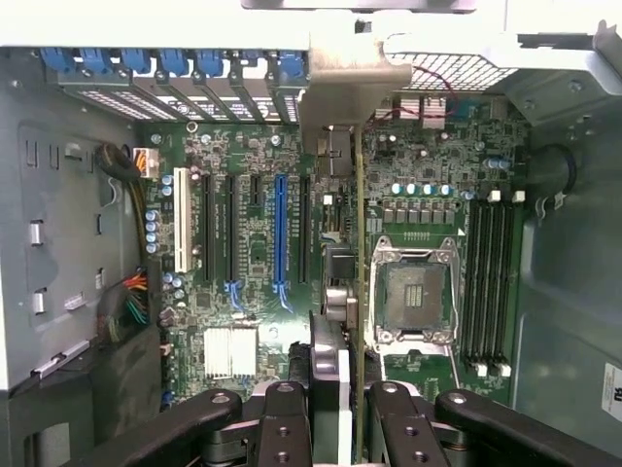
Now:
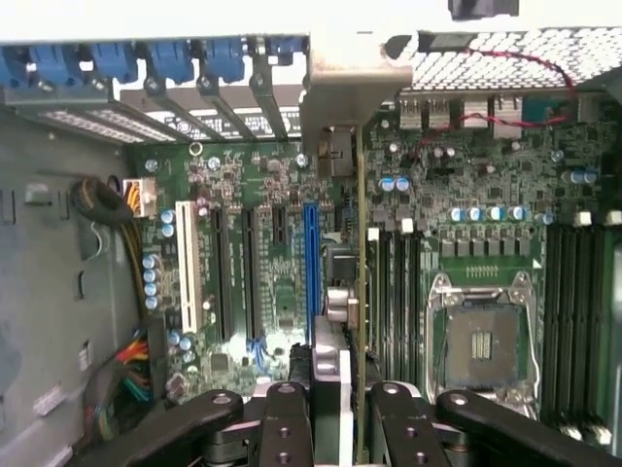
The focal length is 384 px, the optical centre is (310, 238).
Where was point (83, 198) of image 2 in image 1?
[104, 158]
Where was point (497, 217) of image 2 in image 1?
[428, 192]
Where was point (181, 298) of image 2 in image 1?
[175, 245]
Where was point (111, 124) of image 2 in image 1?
[128, 102]
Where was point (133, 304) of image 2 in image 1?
[136, 247]
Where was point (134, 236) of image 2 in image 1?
[140, 194]
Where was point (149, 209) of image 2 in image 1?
[152, 173]
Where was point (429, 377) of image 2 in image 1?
[371, 319]
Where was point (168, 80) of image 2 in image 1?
[171, 73]
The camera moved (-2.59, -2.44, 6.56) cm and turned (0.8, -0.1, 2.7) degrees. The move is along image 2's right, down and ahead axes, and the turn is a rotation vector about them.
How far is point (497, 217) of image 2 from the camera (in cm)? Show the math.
In image 1: (428, 192)
Lens distortion: small
Without the rotation = (428, 192) rotated by (-0.8, 0.1, -2.7) degrees = (426, 192)
Parallax in x = 426 - 497 = -71 px
Pixels from centre = 426 - 310 = 116 px
Depth = (focal length × move right - pixels from centre × move ahead) / parallax = (384 × (-2.59) - 116 × 6.56) / (-71) = (-994.56 - 760.96) / (-71) = -1755.52 / (-71) = 24.7 cm
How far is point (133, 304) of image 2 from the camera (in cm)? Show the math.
In image 1: (136, 247)
Lens distortion: small
Without the rotation = (136, 247) rotated by (-0.8, 0.1, -2.7) degrees = (137, 261)
Parallax in y = 261 - 304 = -43 px
Pixels from centre = 261 - 238 = 23 px
Depth = (focal length × move down - pixels from centre × move ahead) / parallax = (384 × (-2.44) - 23 × 6.56) / (-43) = (-936.96 - 150.88) / (-43) = -1087.84 / (-43) = 25.3 cm
